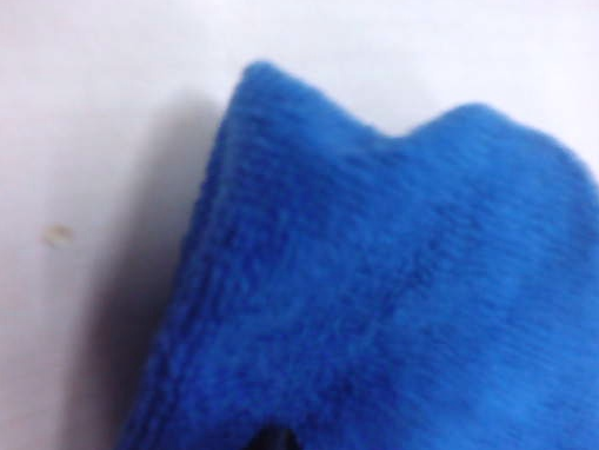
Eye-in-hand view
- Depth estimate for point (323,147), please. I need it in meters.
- 0.09 meters
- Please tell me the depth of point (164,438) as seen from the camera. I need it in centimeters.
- 9 centimeters
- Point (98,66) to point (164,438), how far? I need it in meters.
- 0.06 meters
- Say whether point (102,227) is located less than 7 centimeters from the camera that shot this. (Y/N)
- N
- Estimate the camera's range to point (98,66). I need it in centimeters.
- 9 centimeters
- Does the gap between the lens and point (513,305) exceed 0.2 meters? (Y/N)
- N
